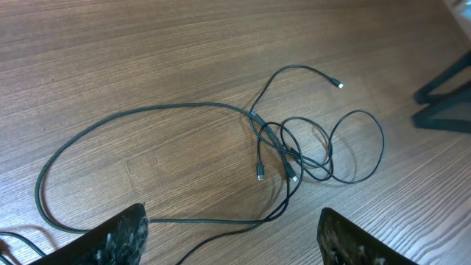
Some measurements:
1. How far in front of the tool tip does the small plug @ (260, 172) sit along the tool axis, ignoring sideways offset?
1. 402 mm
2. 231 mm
2.
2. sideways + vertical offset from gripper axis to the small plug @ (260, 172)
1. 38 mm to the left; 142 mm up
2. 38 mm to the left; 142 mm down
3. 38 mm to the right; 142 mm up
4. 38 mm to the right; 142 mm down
4.
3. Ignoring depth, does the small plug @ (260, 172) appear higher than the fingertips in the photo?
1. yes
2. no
1.
